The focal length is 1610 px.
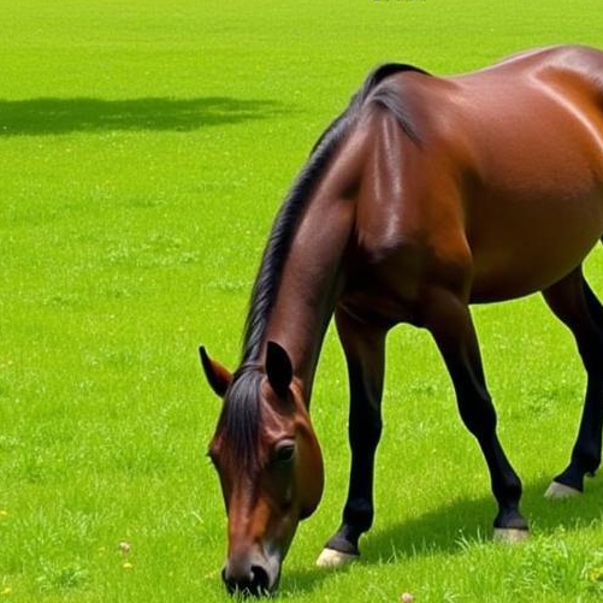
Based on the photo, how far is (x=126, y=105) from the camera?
31.2 m

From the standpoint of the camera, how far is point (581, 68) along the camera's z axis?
369 inches

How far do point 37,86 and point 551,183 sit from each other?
27712mm

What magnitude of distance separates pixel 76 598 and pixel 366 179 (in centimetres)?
231

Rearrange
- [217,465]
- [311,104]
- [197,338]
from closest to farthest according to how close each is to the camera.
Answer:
[217,465] < [197,338] < [311,104]

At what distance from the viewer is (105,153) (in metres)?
24.7

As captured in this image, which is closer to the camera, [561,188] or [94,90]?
[561,188]

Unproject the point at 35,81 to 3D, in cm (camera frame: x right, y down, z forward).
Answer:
(-588, -488, 3576)

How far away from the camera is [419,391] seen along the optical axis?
36.5 ft

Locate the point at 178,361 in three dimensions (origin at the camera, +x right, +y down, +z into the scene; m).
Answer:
(-0.92, 0.45, 12.19)

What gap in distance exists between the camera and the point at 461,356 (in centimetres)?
765

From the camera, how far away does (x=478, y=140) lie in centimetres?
818

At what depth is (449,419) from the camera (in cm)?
1030

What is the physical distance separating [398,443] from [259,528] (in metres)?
3.15

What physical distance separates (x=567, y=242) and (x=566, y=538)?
1.66 m

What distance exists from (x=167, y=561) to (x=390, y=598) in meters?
1.21

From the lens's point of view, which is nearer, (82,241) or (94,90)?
(82,241)

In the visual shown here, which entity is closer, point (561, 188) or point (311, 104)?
point (561, 188)

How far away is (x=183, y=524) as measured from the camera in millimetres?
8113

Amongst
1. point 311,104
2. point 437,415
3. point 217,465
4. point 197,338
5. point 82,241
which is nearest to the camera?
point 217,465

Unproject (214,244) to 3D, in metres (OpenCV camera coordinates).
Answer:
(-0.93, -0.61, 17.31)

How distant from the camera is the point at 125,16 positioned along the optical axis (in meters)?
51.7

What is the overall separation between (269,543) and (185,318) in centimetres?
711
